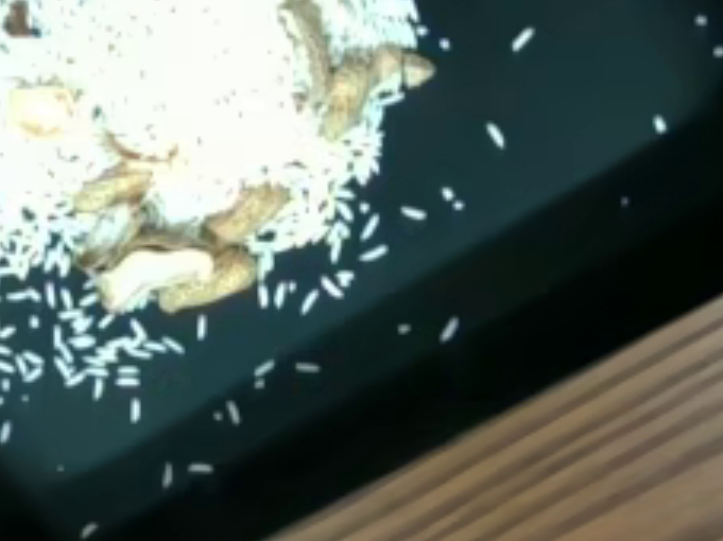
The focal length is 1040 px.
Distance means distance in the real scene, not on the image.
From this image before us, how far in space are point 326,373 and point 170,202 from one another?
0.06 meters

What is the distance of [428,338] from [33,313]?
10.7 centimetres

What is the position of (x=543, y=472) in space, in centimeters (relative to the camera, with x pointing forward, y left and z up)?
(29.3, -4.9, -5.6)

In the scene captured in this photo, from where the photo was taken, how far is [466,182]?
27.3 centimetres

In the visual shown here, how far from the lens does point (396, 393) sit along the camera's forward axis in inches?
10.97

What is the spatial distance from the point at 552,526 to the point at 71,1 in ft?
0.63

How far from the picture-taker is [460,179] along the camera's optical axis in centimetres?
27.3

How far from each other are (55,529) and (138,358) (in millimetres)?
59

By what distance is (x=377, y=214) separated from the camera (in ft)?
0.90

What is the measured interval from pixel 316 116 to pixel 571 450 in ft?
0.38

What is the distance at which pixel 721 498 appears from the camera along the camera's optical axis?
29.9 centimetres

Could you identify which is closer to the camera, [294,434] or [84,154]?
[84,154]

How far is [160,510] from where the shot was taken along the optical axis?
0.28m

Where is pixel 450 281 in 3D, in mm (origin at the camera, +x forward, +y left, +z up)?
(279, -22, -3)

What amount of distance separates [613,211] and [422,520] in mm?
98

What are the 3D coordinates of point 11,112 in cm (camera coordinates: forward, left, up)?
(25.9, 9.0, 4.1)

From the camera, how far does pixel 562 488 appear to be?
29.5cm

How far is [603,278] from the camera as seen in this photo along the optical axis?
0.28 metres

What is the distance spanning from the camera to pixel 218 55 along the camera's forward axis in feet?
0.85
